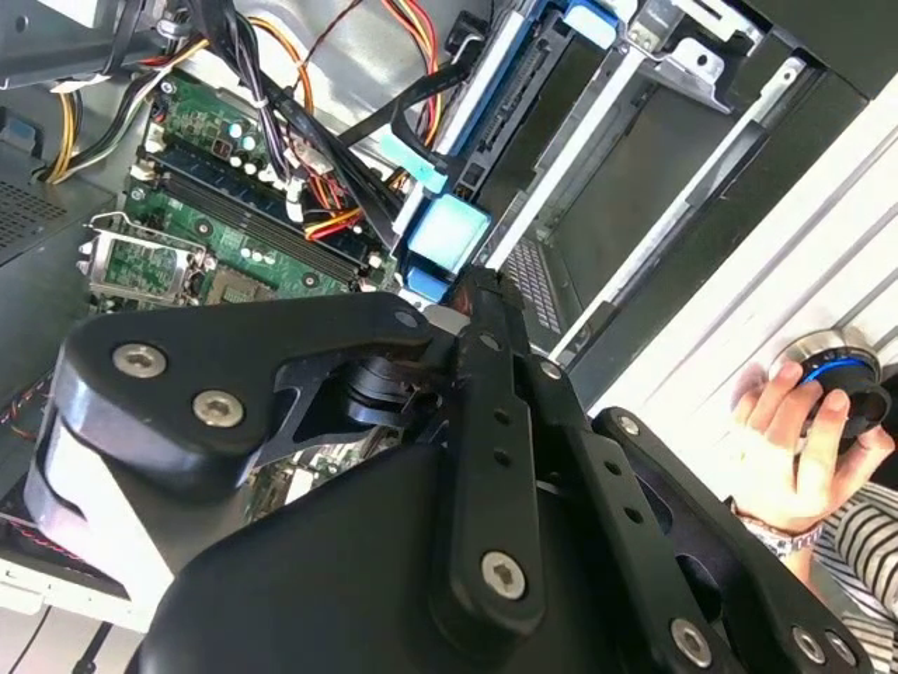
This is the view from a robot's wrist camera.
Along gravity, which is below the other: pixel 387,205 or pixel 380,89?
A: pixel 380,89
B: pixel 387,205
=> A
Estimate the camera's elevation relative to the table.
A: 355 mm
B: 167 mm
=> A
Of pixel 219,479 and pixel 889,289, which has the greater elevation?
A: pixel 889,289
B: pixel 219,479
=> B
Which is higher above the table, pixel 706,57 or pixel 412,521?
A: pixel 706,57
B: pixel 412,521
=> B
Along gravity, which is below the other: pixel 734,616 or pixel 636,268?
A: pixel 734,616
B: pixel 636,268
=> B
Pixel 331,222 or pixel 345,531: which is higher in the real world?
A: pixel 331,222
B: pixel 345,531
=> B
